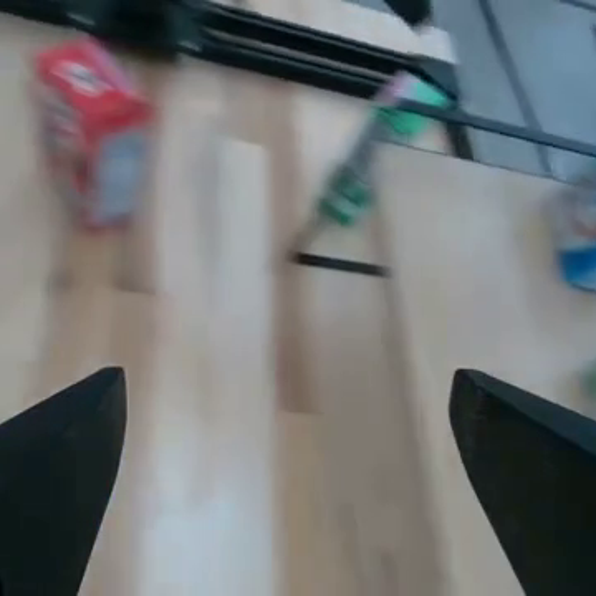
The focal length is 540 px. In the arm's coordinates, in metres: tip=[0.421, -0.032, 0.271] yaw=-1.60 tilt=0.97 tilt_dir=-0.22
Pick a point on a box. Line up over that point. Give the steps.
Box: pixel (93, 108)
Where the gripper would land: (136, 564)
Gap right in the image ≈ -0.070 m
Gap up in the image ≈ 0.239 m
Image right, in the arm's axes = (cos(yaw), sin(yaw)) = (cos(-1.60), sin(-1.60)) = (-0.029, -1.000)
Image up, in the arm's axes = (-sin(yaw), cos(yaw)) = (1.000, -0.029)
Move = gap right × image right + gap up × image up = -0.070 × (-0.029, -1.000) + 0.239 × (1.000, -0.029) = (0.241, 0.063) m
New position = tip + move = (0.421, -0.032) + (0.241, 0.063) = (0.662, 0.031) m
Distance to move = √(0.241² + 0.063²) = 0.249 m
Lined up before the move (within 0.02 m)? 0.249 ≥ 0.02, so no
